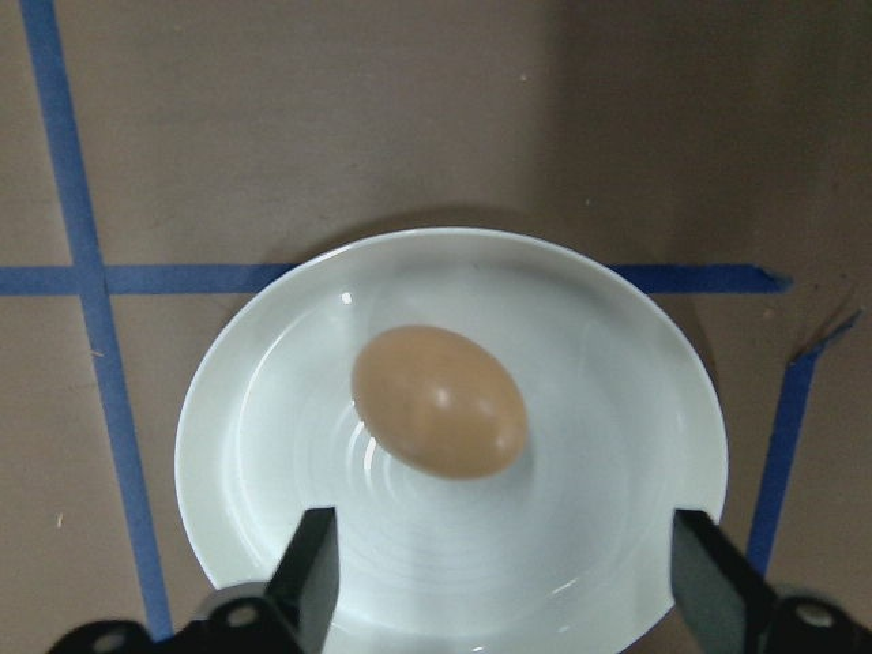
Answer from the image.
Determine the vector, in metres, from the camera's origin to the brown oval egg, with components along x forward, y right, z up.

[0.207, -0.001, -0.024]

